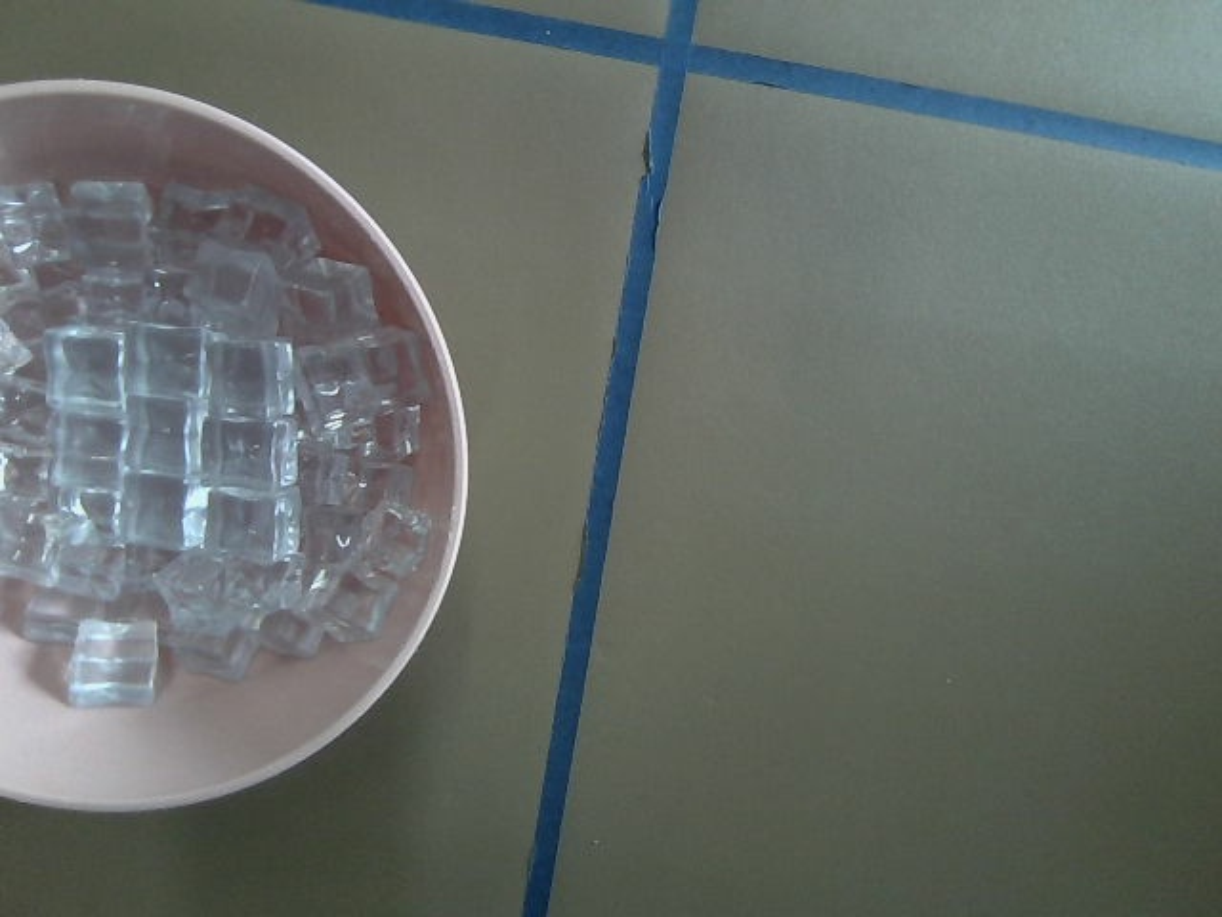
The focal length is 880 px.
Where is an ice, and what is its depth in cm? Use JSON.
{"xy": [111, 669], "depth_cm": 29.1}
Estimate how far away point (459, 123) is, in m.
0.33
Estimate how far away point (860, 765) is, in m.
0.36
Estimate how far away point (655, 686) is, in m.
0.35
